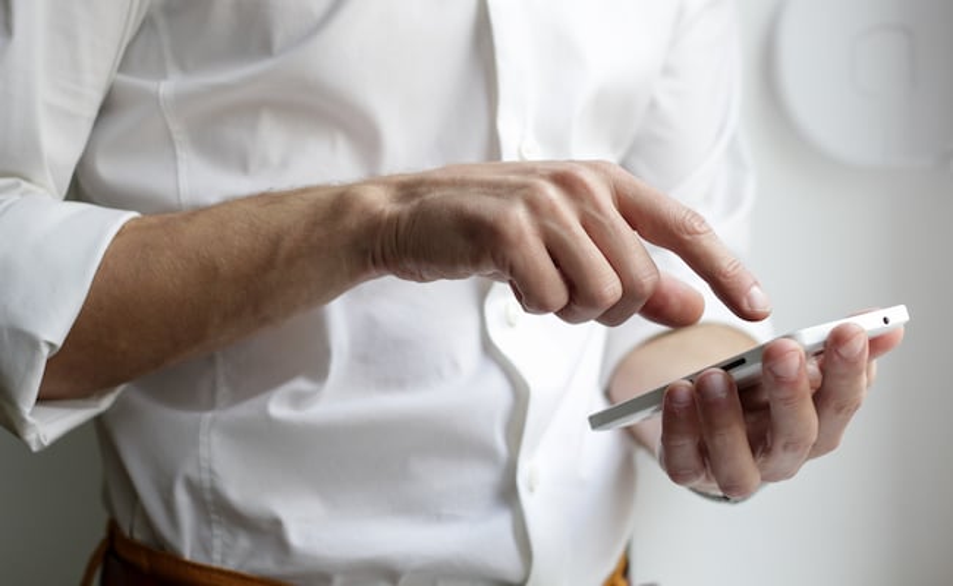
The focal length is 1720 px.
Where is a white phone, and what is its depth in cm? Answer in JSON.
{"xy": [748, 366], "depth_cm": 67.1}
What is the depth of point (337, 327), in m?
0.761
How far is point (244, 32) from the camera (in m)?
0.745
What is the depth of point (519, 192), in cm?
62.8
